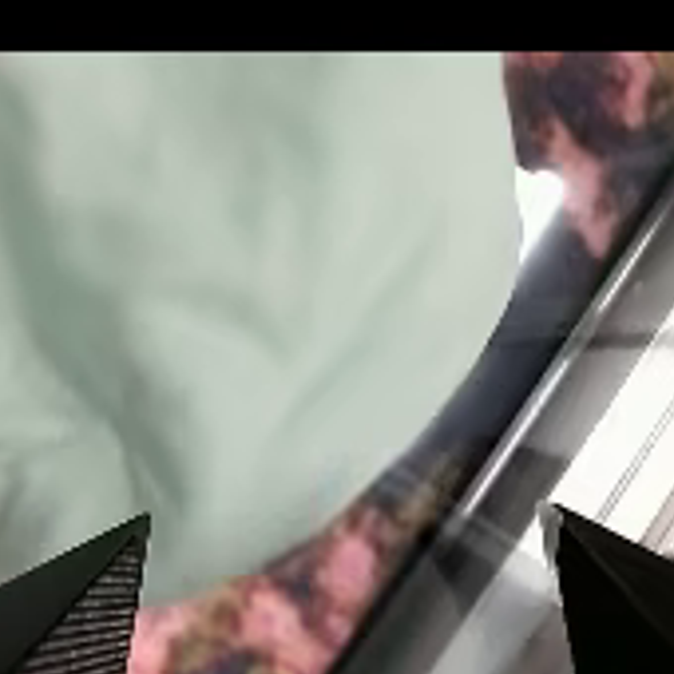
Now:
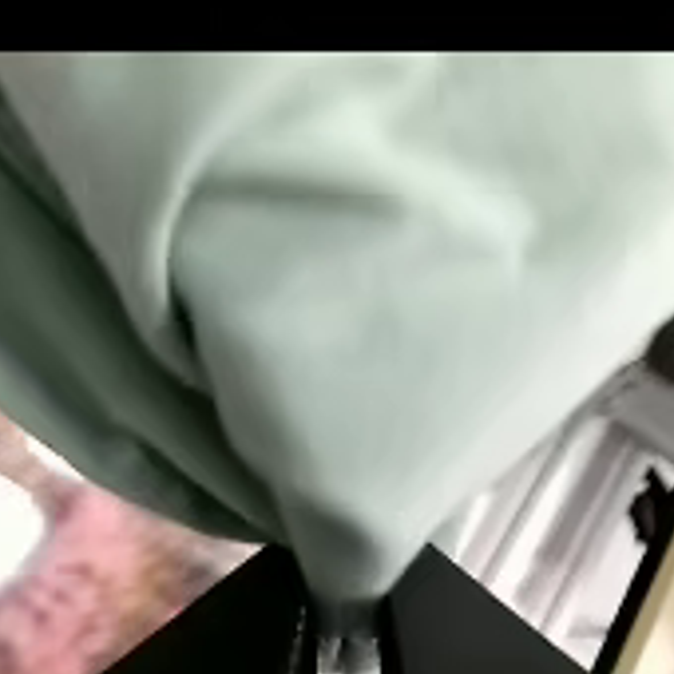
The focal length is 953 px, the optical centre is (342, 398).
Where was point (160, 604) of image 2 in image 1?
[204, 659]
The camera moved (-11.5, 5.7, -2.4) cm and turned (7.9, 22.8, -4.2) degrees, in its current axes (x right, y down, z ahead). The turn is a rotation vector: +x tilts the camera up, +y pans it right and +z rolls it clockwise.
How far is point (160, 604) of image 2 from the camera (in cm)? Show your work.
In image 1: (204, 659)
Lens distortion: small
Without the rotation = (204, 659) rotated by (-7.9, -22.8, 4.2) degrees = (-283, 836)
Disparity in x = -283 - 160 = -443 px
Pixels from centre = -283 - 342 = -625 px
Depth = (focal length * move right - pixels from centre * move ahead) / disparity = (953 * (-11.5) - (-625) * (-2.4)) / (-443) = (-10959.5 - 1500) / (-443) = -12459.5 / (-443) = 28.1 cm
